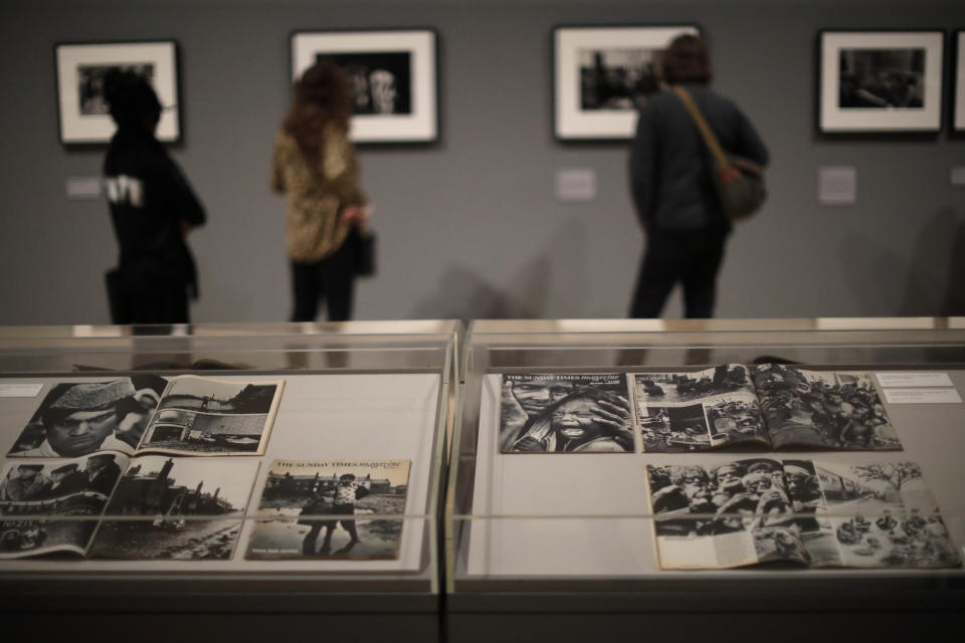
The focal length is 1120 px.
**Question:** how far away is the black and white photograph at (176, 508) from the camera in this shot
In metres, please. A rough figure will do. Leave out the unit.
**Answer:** 2.2

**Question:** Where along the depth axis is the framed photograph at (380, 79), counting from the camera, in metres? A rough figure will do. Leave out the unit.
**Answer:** 4.8

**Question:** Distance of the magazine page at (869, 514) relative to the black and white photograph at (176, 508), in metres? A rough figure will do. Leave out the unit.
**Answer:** 1.3

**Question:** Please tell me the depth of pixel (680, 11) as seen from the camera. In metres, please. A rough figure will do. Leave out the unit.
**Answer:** 4.8

